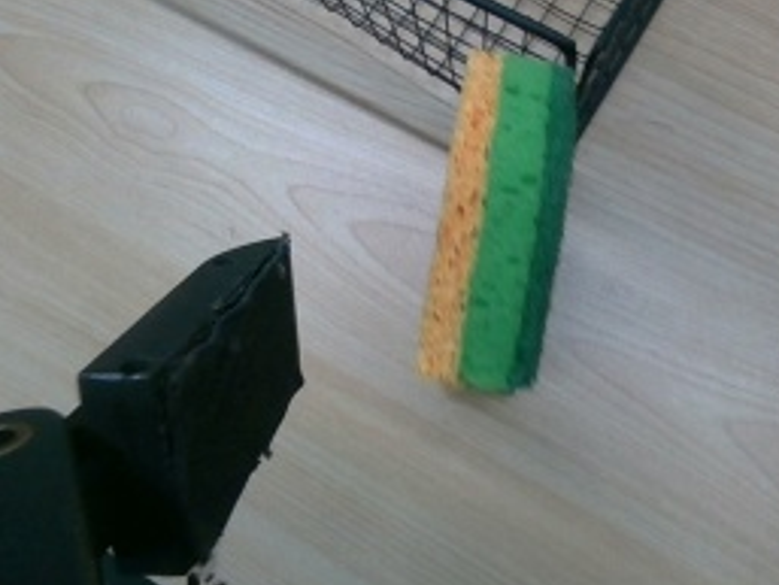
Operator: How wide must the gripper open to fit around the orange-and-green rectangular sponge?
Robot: A gripper closing on the orange-and-green rectangular sponge needs an opening of about 0.03m.
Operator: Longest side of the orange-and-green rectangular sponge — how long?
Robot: Judging from the image, the orange-and-green rectangular sponge is about 0.08m long.
